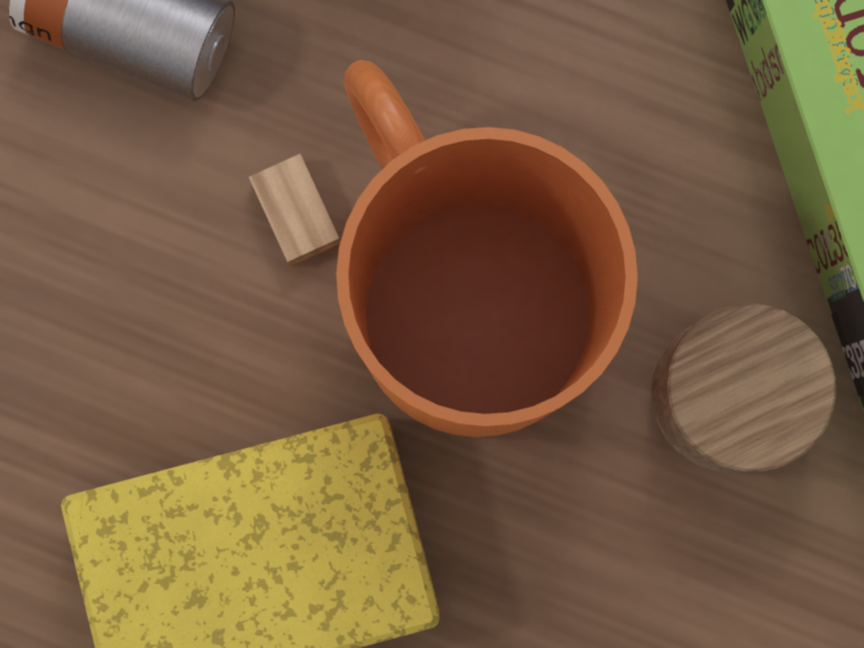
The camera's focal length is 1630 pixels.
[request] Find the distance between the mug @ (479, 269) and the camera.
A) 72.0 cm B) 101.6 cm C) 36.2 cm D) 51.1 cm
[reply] D)
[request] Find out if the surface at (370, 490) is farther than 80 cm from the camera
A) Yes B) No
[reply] B)
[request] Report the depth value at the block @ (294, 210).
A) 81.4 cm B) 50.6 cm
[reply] B)
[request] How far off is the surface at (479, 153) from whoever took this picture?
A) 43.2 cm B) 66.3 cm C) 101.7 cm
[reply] A)
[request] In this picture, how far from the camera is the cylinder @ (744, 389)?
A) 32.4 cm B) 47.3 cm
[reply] B)
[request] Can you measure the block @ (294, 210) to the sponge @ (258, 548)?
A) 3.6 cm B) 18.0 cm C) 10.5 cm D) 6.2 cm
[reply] C)
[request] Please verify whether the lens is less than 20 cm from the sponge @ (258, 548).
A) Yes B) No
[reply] B)
